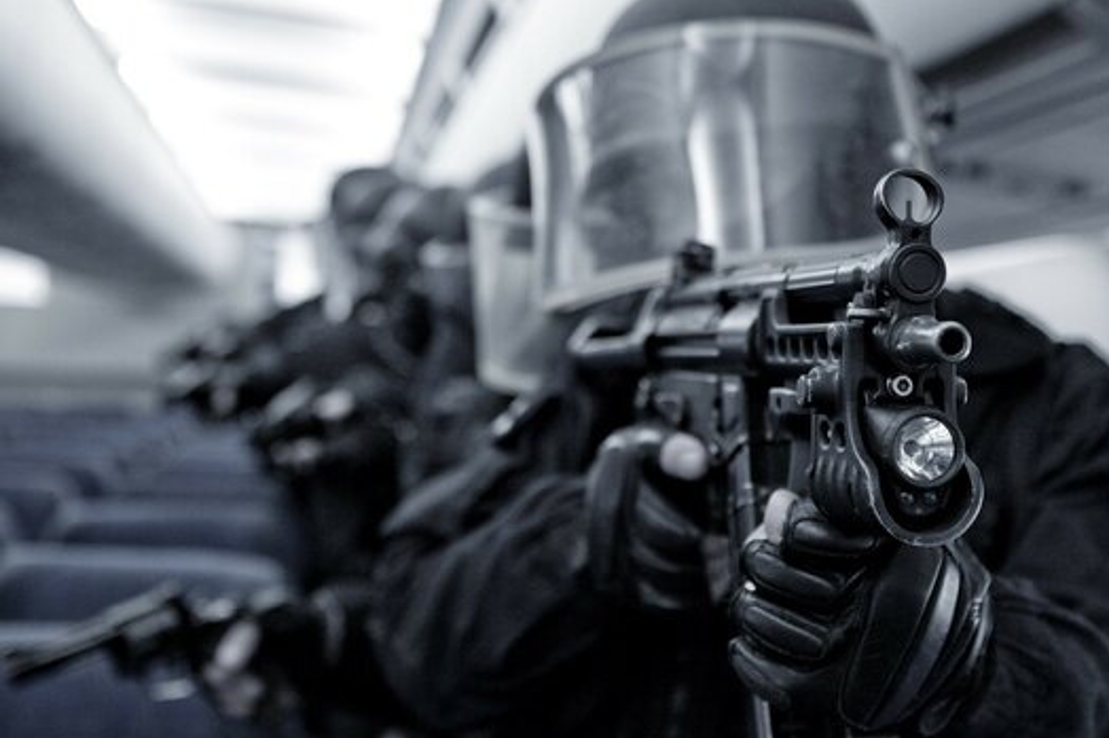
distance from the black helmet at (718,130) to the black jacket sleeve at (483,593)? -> I'd say 38 cm.
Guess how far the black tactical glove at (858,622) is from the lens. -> That's 50 cm.
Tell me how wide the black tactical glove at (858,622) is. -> Approximately 12 cm.
